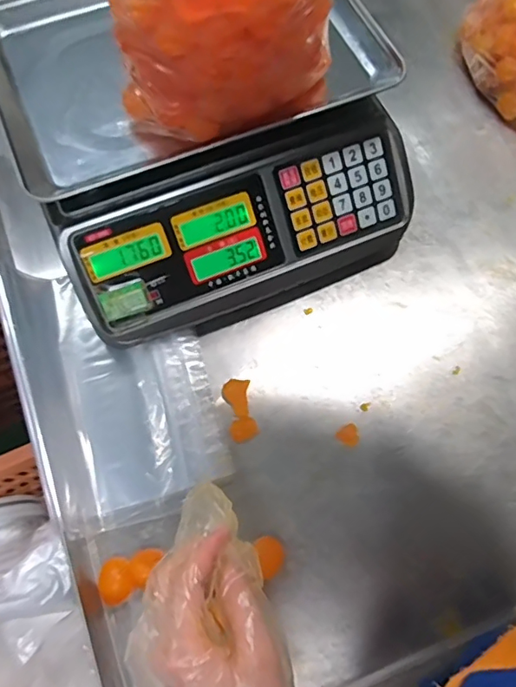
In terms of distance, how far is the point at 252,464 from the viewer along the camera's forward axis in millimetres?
464

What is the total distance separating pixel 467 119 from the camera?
0.620 meters

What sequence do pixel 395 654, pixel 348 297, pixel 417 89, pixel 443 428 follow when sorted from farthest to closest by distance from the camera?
pixel 417 89
pixel 348 297
pixel 443 428
pixel 395 654

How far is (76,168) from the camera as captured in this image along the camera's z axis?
1.393 ft

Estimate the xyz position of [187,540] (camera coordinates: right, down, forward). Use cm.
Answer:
(-4.3, 12.0, 31.2)

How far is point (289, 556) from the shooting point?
17.26 inches

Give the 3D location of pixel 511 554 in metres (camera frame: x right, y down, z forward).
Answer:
(0.215, 0.180, 0.442)

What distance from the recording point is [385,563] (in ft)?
1.439

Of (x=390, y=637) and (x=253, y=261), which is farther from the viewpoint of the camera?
(x=253, y=261)

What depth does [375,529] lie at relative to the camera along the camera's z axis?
0.448 m

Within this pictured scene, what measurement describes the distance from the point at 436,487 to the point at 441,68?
0.509 metres

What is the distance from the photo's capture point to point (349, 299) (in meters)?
0.528

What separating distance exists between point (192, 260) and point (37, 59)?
229mm

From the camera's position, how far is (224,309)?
502mm

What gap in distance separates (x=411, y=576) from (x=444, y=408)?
15.1 centimetres

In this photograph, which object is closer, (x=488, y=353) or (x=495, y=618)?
(x=495, y=618)

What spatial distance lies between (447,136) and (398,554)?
0.460m

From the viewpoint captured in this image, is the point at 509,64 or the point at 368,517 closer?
the point at 368,517

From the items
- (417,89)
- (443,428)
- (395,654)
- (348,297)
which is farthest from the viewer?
(417,89)

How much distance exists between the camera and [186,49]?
34.3cm

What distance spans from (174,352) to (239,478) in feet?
0.435

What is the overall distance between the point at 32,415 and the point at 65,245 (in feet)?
0.485

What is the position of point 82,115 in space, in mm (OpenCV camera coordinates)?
(-152, -198, 449)
